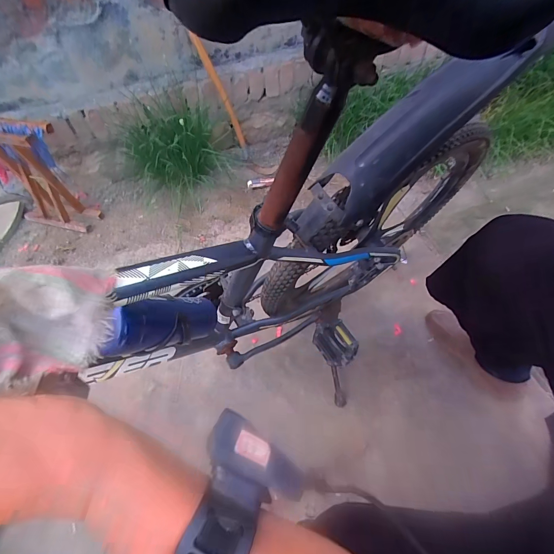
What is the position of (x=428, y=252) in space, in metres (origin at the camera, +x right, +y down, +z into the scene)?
(0.451, -0.074, 0.973)

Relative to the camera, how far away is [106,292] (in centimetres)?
25.0

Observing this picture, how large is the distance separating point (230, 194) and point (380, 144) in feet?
2.831

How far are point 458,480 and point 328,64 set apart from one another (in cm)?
74.0

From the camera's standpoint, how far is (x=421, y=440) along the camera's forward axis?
0.687m

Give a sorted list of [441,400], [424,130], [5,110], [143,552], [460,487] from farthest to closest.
[5,110]
[441,400]
[460,487]
[424,130]
[143,552]

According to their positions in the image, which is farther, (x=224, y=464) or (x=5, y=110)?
(x=5, y=110)

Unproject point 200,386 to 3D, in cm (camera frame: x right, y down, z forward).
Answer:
(-19.2, 26.9, 77.2)

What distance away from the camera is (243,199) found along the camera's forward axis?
1.132 meters

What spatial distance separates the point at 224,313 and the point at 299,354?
1.249 feet

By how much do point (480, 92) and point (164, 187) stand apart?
1072mm

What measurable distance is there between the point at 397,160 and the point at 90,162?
1.276m

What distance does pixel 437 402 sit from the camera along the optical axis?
0.742m

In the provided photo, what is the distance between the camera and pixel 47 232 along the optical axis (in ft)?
3.731

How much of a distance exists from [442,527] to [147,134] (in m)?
1.359

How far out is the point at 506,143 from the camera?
3.465 ft

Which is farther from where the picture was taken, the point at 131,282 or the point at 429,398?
the point at 429,398

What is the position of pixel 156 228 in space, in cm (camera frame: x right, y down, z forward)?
(-42.2, -17.1, 107.8)

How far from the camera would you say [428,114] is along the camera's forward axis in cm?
35.6

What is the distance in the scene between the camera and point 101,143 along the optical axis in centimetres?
118.2

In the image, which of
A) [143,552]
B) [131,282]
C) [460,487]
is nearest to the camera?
[143,552]

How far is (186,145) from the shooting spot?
3.642 ft
